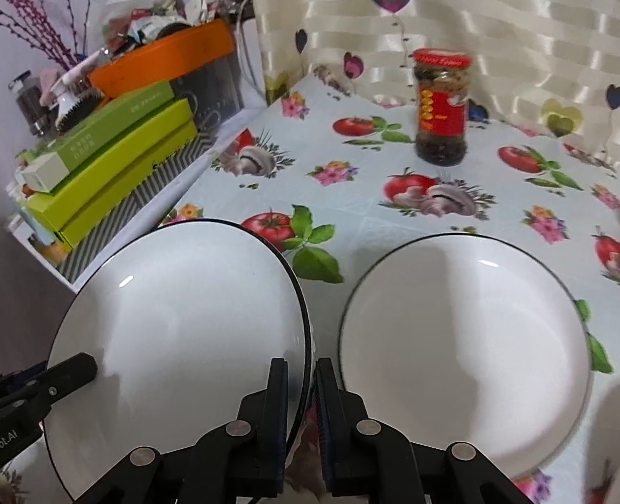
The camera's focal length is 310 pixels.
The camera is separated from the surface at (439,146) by 32.7 centimetres.
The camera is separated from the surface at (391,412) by 16.9 centimetres.
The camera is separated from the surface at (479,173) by 32.4 centimetres.
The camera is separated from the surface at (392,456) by 6.0 centimetres.
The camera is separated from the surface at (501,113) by 39.3 centimetres.
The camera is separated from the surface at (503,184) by 30.4 centimetres.
